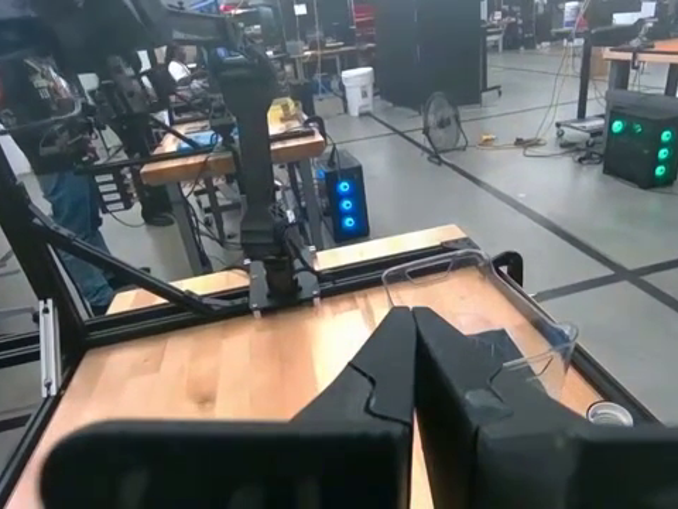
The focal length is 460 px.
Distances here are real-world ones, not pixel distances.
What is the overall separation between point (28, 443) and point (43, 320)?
19.6cm

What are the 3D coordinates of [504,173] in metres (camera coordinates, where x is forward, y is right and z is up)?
(3.860, 1.444, 0.706)

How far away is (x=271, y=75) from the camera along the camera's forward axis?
0.693m

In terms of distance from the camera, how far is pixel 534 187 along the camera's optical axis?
3.492 metres

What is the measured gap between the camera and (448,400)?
2.76 inches

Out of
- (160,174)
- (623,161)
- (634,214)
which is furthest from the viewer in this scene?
(623,161)

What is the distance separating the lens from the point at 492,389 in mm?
63

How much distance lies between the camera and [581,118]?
4.427m

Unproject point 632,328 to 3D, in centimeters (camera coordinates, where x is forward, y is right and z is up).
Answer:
(192.7, 129.8, -32.8)

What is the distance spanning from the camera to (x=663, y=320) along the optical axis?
1944mm

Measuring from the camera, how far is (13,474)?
0.581 m

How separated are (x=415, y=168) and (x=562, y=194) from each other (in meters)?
1.377

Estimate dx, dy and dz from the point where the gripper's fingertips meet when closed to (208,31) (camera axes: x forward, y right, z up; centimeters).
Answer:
(47.0, -18.1, 29.8)

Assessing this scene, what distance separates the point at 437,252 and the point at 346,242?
6.957 ft

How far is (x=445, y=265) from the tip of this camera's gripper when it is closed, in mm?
782

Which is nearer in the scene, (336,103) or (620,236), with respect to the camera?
(620,236)

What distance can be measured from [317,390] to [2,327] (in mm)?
2497

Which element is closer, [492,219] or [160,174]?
[160,174]

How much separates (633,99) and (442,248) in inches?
132.96

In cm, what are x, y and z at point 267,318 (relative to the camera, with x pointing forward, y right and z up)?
(80.8, -12.3, -11.2)

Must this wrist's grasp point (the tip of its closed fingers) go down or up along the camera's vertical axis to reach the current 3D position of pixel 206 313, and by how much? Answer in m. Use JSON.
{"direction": "down", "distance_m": 0.086}

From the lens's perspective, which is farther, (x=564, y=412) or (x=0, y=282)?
(x=0, y=282)

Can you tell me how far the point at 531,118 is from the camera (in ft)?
16.360

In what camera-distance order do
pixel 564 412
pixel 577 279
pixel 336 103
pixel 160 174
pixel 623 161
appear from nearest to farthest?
1. pixel 564 412
2. pixel 160 174
3. pixel 577 279
4. pixel 623 161
5. pixel 336 103

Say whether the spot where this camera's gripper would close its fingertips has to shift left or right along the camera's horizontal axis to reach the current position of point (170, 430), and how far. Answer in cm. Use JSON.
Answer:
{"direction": "left", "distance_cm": 3.0}

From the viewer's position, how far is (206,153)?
201.1 cm

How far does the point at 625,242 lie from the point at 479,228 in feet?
2.828
